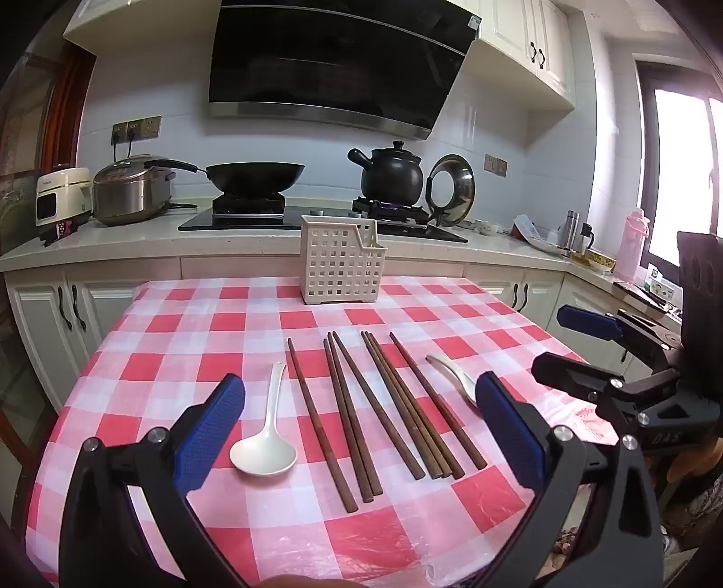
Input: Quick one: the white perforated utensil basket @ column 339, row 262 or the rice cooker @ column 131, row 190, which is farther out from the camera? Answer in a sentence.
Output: The rice cooker is farther.
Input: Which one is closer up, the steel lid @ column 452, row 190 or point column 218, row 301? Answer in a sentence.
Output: It looks like point column 218, row 301 is nearer.
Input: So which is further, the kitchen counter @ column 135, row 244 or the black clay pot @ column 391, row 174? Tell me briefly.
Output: The black clay pot, by depth.
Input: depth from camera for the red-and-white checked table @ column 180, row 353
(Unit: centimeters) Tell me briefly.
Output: About 31.1 cm.
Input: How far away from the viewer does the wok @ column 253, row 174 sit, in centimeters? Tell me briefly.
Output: Looks like 65.1 cm.
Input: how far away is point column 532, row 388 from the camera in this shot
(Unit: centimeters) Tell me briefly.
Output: 32.8 cm.
